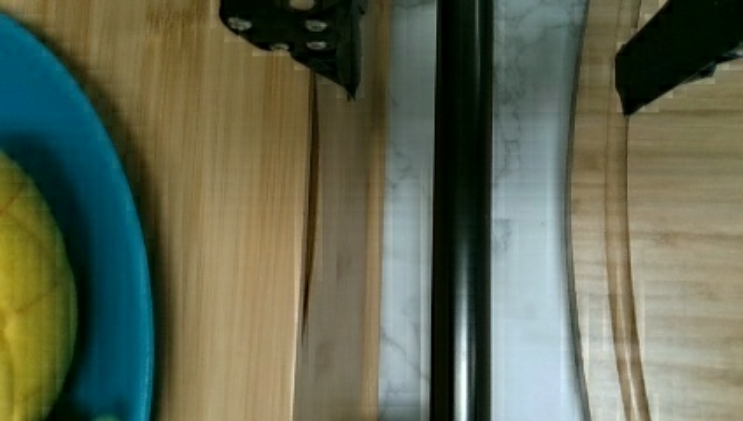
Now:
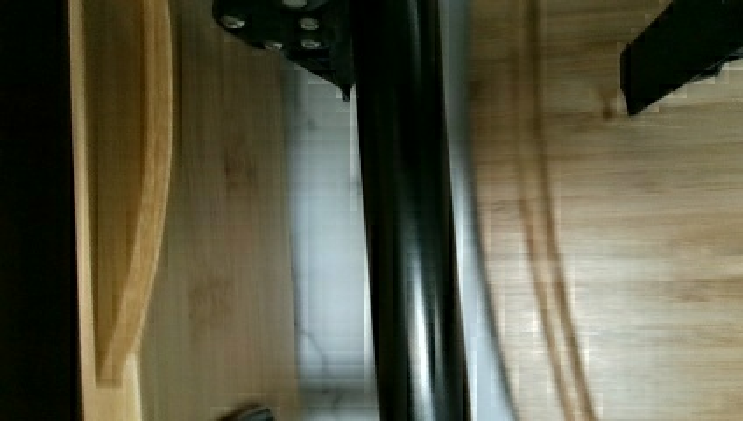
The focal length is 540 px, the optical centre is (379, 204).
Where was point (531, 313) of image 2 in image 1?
[612, 383]
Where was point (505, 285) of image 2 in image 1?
[592, 359]
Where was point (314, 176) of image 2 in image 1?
hidden
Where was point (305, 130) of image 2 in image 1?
hidden
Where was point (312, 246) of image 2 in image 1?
hidden
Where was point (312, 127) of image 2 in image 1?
hidden
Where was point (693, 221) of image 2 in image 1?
out of view
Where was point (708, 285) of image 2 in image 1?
out of view
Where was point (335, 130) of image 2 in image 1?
hidden
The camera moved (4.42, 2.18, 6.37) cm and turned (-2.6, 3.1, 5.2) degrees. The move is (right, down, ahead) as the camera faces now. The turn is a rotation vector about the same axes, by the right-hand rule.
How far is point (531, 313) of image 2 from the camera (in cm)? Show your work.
Same point in image 1: (612, 383)
Lens distortion: small
Corrected for the turn = (612, 383) rotated by (2.6, -3.1, -5.2) degrees = (589, 333)
Disparity in x = 589 - 531 = 58 px
Pixels from centre = 589 - 379 = 210 px
Depth = (focal length × move right - pixels from centre × move ahead) / disparity = (540 × 4.42 - 210 × 6.37) / 58 = (2386.8 - 1337.7) / 58 = 1049.1 / 58 = 18.1 cm
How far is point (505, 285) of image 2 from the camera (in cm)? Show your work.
Same point in image 1: (592, 359)
Lens distortion: small
Corrected for the turn = (592, 359) rotated by (2.6, -3.1, -5.2) degrees = (568, 312)
Disparity in x = 568 - 505 = 63 px
Pixels from centre = 568 - 379 = 189 px
Depth = (focal length × move right - pixels from centre × move ahead) / disparity = (540 × 4.42 - 189 × 6.37) / 63 = (2386.8 - 1203.93) / 63 = 1182.87 / 63 = 18.8 cm
